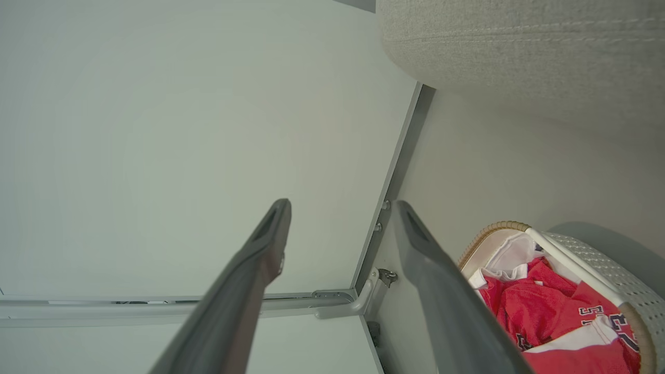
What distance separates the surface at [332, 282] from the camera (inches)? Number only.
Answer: 43.4
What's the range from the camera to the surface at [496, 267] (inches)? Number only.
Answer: 17.1
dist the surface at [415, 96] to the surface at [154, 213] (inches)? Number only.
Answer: 32.9
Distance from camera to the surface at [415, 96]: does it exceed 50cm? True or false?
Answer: True
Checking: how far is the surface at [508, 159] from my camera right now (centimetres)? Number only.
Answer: 53.1
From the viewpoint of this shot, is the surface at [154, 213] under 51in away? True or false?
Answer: True
